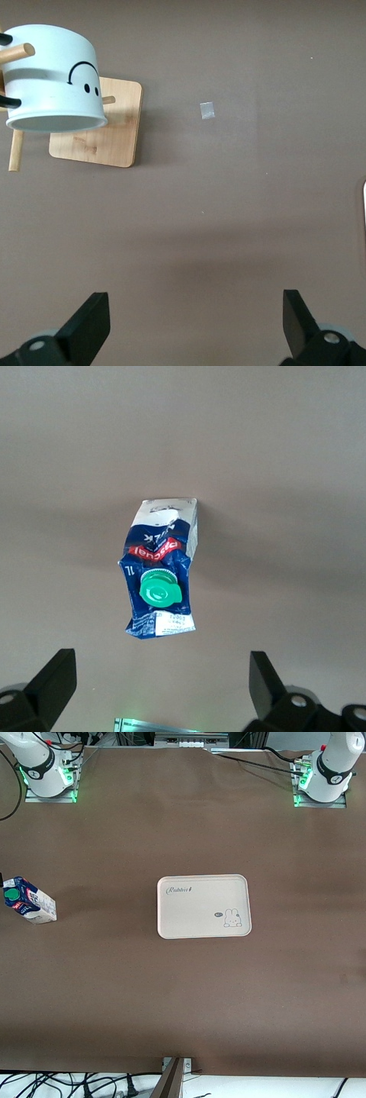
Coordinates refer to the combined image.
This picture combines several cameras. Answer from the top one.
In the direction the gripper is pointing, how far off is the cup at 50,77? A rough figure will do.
About 12cm.

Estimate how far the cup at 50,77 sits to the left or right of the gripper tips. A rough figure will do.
Left by 14cm.

